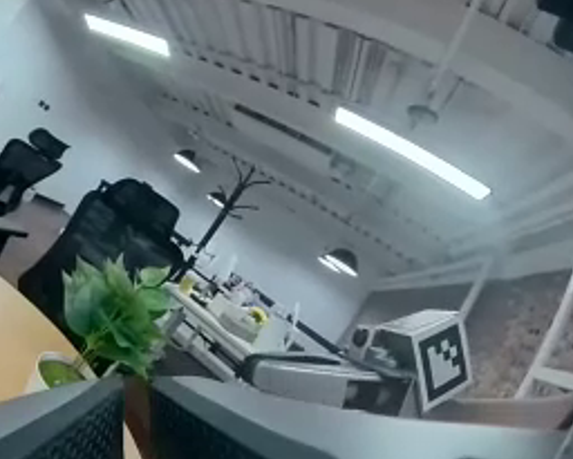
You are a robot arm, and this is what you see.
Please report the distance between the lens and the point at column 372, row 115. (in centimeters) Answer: 356.9
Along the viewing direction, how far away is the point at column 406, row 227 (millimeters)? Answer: 5302
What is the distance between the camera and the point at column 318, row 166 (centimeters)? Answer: 507.6
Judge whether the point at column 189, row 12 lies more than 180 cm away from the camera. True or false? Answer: True.
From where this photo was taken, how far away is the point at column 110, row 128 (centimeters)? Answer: 480.3
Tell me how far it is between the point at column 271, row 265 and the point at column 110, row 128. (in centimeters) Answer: 342.0
